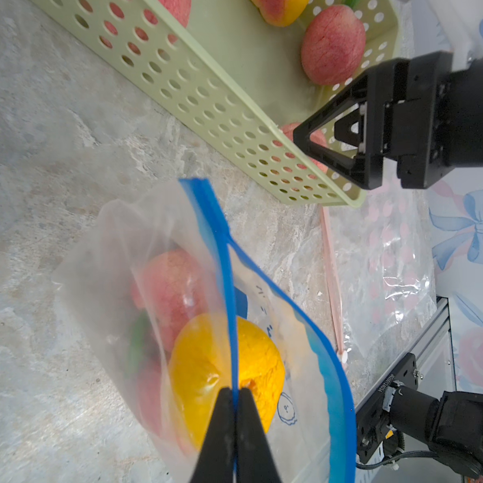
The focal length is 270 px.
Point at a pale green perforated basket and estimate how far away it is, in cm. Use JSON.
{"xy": [180, 64], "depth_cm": 16.4}
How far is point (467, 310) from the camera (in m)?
0.58
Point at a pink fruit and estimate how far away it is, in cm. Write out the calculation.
Position in the image: (335, 39)
Opposite edges: (302, 45), (364, 45)
Size in the image = 364 - 302 = 62 px
Real size: about 6.2 cm
Distance = focal length * real size / size in the image = 270 * 6.2 / 62 = 27.0 cm
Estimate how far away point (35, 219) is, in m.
0.17
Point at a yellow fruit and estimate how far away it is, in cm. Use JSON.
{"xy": [205, 380], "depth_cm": 11.9}
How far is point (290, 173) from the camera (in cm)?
23.1
